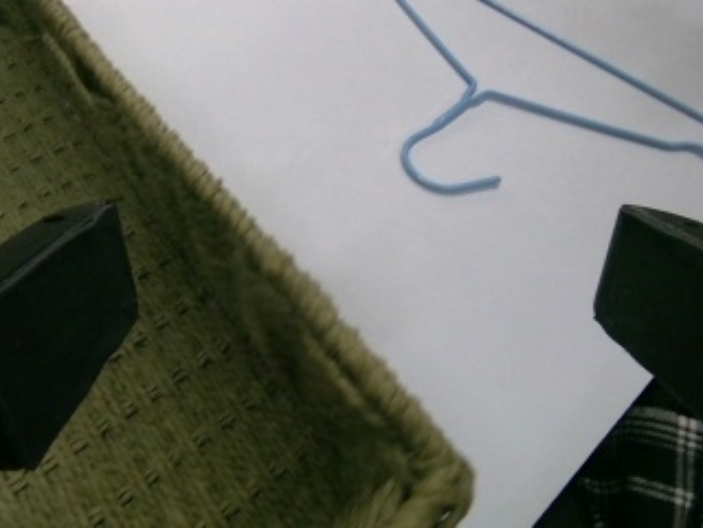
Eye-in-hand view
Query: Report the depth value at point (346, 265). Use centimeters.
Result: 24.1 cm
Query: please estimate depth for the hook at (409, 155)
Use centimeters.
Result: 28.8 cm
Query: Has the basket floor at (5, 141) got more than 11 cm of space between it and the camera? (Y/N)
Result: Y
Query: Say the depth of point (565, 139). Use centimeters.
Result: 31.4 cm
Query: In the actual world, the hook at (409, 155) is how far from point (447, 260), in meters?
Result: 0.075 m
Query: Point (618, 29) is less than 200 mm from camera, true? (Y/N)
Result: N
